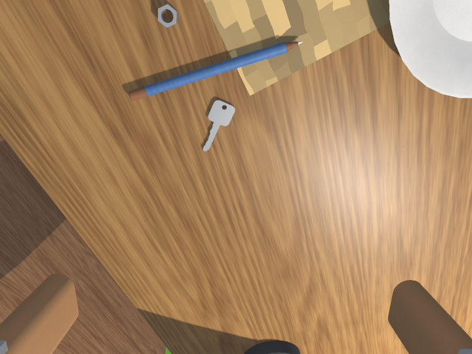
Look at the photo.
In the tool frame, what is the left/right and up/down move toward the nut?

Translate 5.2 centimeters left and 11.8 centimeters up.

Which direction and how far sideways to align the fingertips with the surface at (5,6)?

My estimate is 15.8 centimeters left.

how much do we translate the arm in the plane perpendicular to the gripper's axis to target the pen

Roughly 1.8 centimeters left and 8.3 centimeters up.

